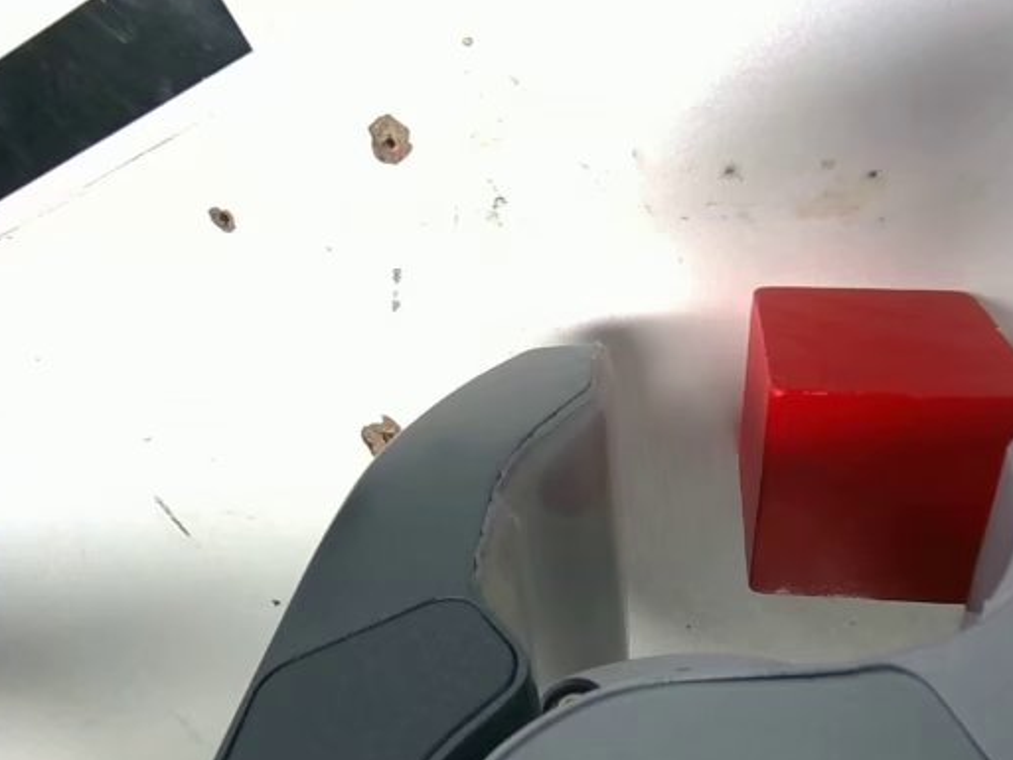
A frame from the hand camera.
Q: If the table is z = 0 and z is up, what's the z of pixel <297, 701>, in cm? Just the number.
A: 10
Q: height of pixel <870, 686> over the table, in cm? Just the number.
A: 10
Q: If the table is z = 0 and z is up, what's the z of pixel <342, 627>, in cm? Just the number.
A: 9
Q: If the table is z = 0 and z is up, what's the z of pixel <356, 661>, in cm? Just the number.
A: 9
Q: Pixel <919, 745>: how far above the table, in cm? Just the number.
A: 10
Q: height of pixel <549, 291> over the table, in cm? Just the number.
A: 0
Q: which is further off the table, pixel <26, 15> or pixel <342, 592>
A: pixel <342, 592>
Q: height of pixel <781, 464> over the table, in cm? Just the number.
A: 4
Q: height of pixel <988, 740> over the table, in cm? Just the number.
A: 10
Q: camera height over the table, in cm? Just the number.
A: 14
